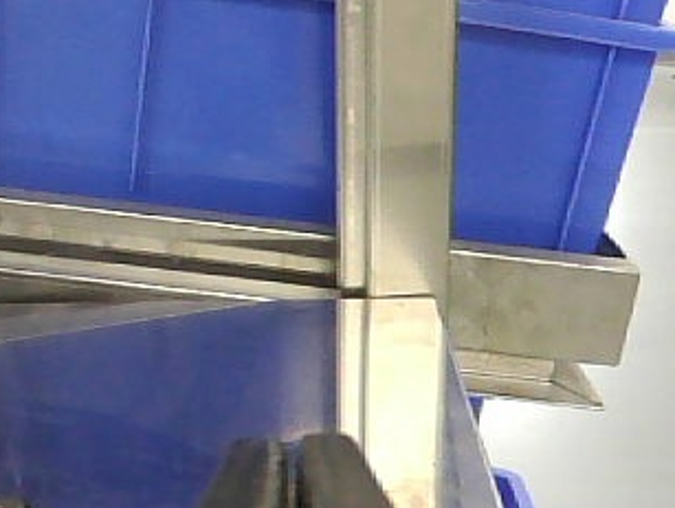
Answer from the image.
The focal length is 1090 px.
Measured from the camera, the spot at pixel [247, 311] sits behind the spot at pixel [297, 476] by 50.6 cm.
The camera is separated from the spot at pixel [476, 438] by 47.2 cm.
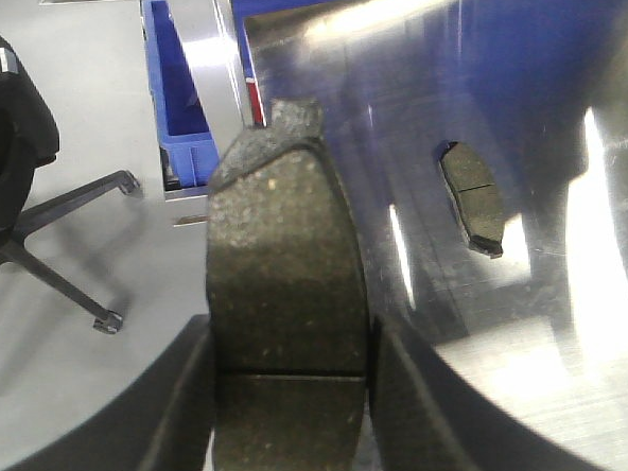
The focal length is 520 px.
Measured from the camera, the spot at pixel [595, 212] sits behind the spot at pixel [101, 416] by 35.5 cm.
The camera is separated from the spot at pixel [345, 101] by 49.8 cm.
